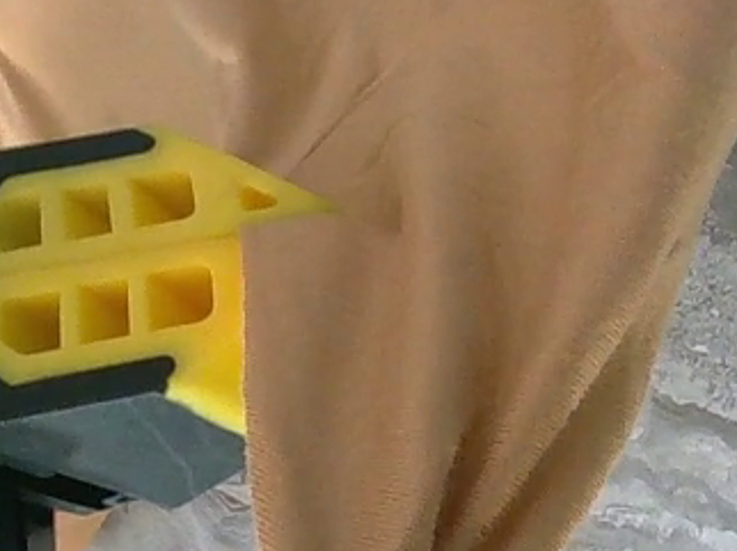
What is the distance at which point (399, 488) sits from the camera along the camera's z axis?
0.09m

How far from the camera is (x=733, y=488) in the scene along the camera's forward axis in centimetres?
20.5

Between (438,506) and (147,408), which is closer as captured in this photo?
(438,506)

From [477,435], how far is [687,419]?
13.5 centimetres

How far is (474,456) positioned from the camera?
0.307 feet

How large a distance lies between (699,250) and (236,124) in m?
0.11

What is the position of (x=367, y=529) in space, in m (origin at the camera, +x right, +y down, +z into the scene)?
(0.000, 0.024, 0.081)

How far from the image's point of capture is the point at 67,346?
5.23 inches

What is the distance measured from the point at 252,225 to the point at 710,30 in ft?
0.28

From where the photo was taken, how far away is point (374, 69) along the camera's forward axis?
20.4cm

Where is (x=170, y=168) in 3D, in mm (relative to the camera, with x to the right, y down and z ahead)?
(-32, -17, 147)

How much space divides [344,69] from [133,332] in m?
0.10

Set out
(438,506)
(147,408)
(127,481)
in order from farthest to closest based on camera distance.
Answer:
(127,481)
(147,408)
(438,506)

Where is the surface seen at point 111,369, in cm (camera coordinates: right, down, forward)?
(-3.8, 1.4, 13.0)

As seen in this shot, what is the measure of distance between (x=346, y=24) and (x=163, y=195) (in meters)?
0.08

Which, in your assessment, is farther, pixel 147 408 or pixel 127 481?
pixel 127 481

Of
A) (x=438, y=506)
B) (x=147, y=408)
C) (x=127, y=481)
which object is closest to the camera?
(x=438, y=506)

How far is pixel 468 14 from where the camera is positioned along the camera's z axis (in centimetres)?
19.2

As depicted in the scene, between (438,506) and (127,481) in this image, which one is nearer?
(438,506)

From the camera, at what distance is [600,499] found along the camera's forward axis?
23.0 cm

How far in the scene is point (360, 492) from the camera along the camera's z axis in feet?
0.28

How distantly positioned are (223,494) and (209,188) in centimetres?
23.7

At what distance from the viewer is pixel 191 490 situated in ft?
0.54
